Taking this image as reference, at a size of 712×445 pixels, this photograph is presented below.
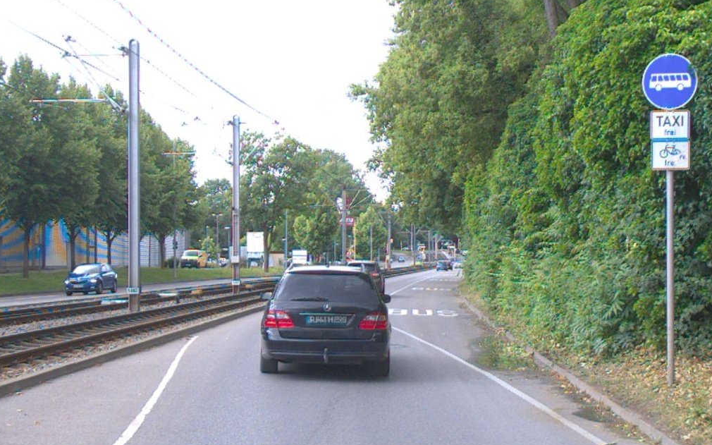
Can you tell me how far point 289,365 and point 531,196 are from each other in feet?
37.8

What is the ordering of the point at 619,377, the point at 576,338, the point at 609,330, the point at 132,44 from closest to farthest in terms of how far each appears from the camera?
the point at 619,377
the point at 609,330
the point at 576,338
the point at 132,44

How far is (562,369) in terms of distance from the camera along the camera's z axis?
16291 mm

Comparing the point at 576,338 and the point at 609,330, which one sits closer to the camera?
the point at 609,330

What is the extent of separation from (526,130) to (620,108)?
1238cm

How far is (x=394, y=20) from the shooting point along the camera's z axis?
3492 cm

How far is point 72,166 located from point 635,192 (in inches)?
2290

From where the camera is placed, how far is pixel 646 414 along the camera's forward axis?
10.9 meters

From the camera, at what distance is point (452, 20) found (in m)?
35.4

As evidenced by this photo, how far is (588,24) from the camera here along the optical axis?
14872 mm

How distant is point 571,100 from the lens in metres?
16.2

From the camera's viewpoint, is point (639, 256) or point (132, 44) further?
point (132, 44)

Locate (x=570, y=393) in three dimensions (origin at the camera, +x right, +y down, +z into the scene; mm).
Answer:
(2588, 1970, 13596)

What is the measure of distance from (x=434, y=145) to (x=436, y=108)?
115cm

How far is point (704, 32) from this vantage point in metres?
12.8

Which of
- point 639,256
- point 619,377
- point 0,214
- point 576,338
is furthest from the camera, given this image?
point 0,214

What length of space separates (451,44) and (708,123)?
23.5m

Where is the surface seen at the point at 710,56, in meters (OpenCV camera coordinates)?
(3.88, -1.73, 12.43)

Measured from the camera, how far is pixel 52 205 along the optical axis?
6813 cm

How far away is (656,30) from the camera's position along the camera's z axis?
42.7 ft

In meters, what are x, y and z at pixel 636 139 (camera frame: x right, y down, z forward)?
(3.41, -0.96, 13.77)

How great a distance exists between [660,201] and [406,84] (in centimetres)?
2080

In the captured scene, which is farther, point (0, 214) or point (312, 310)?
point (0, 214)
